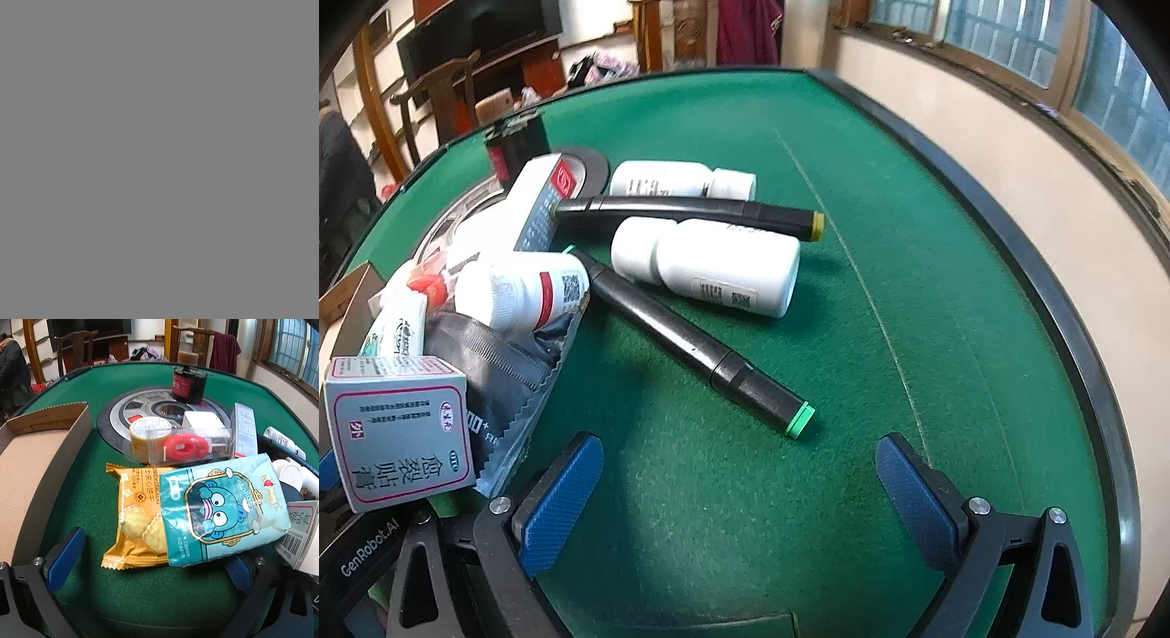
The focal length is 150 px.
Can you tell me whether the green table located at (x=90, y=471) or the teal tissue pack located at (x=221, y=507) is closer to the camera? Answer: The teal tissue pack.
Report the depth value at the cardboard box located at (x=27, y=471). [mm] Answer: 127 mm.
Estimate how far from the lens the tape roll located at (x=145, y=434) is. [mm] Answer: 115 mm.
